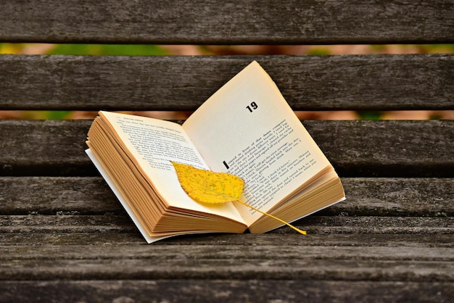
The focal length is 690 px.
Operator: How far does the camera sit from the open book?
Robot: Roughly 79.5 cm.
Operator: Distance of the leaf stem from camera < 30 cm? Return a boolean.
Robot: False
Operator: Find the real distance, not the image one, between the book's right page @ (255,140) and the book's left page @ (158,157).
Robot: Approximately 11.9 cm.
